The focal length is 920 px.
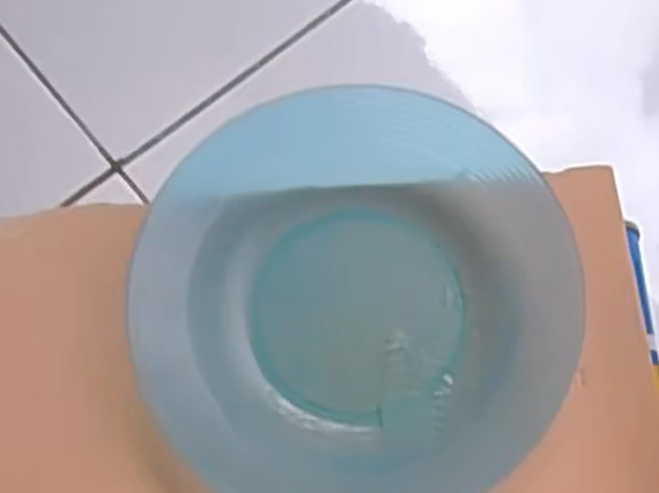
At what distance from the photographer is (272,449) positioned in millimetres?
274

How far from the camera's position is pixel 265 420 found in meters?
0.28

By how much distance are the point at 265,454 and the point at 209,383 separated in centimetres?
2.7

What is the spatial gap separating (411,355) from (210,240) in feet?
0.23

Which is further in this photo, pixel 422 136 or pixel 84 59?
pixel 84 59

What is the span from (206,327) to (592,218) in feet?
0.42

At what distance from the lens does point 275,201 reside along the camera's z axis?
0.28 metres

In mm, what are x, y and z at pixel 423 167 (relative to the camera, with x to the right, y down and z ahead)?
(29, -24, 285)

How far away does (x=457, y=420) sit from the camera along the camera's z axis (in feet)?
0.90

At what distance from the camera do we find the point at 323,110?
0.28m

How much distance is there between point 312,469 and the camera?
0.27 meters

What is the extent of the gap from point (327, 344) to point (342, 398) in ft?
0.06

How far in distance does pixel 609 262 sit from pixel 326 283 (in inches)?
3.59

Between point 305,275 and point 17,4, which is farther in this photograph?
point 17,4

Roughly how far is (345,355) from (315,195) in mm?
50

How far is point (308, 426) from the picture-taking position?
0.28 meters

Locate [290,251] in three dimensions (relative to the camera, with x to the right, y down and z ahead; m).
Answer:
(-0.012, 0.002, 0.284)

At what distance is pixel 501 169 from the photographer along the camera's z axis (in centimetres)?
27.9

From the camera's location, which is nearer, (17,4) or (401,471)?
(401,471)

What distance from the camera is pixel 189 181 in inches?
10.94

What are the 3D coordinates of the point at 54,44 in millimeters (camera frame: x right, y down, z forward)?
(-230, -169, 819)
